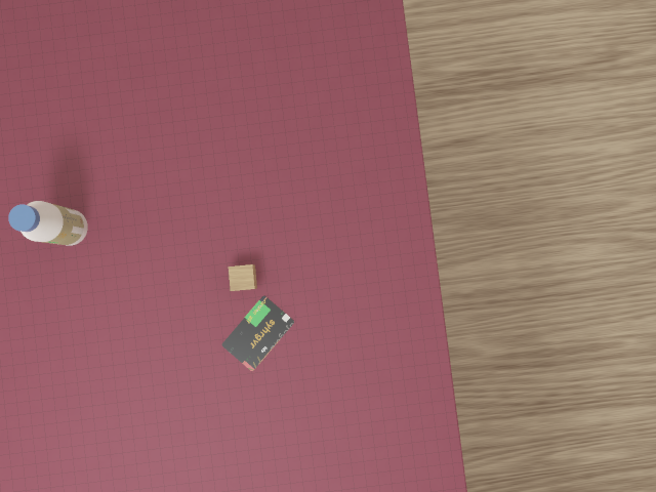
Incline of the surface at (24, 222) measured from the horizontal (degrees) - 1 deg
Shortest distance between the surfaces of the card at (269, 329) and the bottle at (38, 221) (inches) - 9.0 in
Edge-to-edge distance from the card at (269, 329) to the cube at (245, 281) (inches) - 0.5 in
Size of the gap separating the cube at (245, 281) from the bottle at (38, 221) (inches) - 7.7 in
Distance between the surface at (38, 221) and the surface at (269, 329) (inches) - 12.3 in
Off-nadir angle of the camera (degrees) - 3 deg
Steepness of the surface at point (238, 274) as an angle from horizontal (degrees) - 0 deg
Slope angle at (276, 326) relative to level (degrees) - 0 deg
